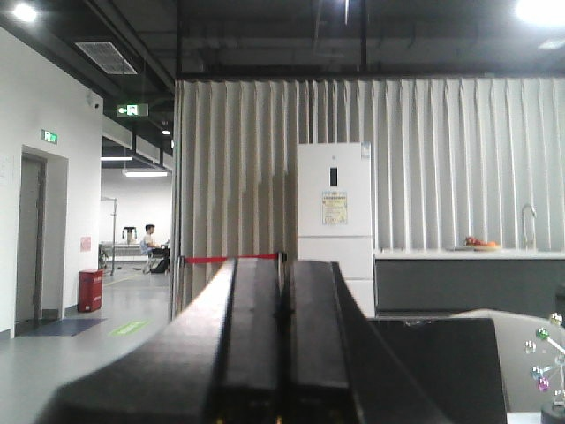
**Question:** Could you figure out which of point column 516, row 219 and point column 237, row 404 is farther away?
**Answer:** Point column 516, row 219.

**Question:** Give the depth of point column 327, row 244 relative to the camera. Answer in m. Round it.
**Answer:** 3.5 metres.

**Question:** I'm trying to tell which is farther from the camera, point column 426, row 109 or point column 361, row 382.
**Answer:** Point column 426, row 109.

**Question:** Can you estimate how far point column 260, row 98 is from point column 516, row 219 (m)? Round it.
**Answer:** 2.7 metres.

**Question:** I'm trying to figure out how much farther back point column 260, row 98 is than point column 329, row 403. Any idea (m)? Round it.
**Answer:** 4.3 metres.

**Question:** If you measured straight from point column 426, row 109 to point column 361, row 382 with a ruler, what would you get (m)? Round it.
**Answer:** 4.5 metres.

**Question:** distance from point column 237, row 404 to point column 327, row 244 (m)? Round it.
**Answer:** 3.4 metres.

